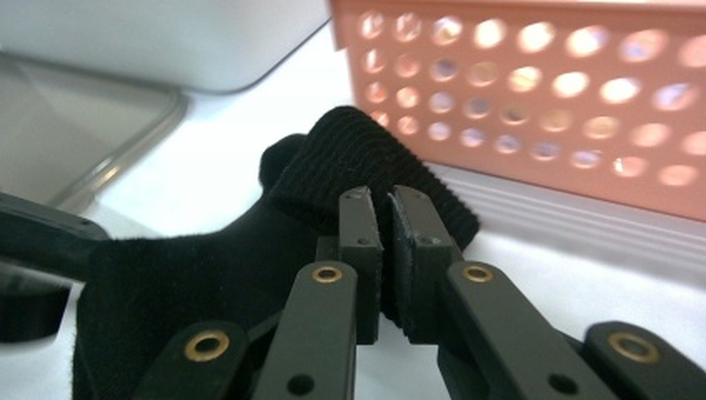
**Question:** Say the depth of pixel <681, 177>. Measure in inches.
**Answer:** Somewhere near 5.2 in.

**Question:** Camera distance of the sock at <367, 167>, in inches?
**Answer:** Estimated at 4.6 in.

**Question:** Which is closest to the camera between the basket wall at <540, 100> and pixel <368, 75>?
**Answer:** The nearer one is the basket wall at <540, 100>.

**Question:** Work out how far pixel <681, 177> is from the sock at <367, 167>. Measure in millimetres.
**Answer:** About 118 mm.

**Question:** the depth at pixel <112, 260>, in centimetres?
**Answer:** About 10.1 cm.

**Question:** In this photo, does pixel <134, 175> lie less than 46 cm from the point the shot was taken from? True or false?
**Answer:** true

